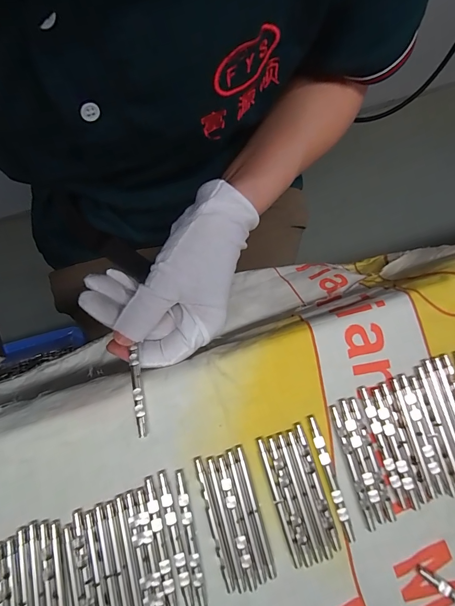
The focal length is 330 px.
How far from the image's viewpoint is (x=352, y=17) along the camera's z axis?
0.616 ft

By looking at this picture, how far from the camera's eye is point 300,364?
0.685 ft

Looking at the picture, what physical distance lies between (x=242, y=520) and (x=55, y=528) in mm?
104

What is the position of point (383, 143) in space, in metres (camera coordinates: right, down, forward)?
(0.758, -0.778, 1.575)

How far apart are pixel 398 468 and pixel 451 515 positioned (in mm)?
37

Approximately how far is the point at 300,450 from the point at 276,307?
0.439 feet

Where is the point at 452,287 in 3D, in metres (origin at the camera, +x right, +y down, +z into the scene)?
(0.151, -0.011, 0.218)

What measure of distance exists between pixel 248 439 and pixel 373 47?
10.55 inches

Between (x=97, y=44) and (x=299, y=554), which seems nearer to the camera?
(x=97, y=44)

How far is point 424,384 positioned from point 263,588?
5.79 inches

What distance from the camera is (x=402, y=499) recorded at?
0.19m

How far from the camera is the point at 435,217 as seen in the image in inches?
55.36

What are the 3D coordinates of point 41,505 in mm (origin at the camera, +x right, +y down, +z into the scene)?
(-105, 114, 194)

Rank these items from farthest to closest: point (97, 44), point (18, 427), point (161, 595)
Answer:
1. point (18, 427)
2. point (161, 595)
3. point (97, 44)

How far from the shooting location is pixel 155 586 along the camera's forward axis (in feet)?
0.60

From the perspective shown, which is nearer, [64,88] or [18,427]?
[64,88]

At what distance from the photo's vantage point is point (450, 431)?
0.20 meters

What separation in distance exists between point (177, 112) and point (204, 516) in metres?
0.24

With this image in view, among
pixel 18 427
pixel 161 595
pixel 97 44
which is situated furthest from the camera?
pixel 18 427

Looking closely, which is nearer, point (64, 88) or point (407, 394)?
point (64, 88)

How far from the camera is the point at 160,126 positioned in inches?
8.02

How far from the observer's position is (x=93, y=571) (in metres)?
0.18

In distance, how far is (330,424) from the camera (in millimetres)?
201
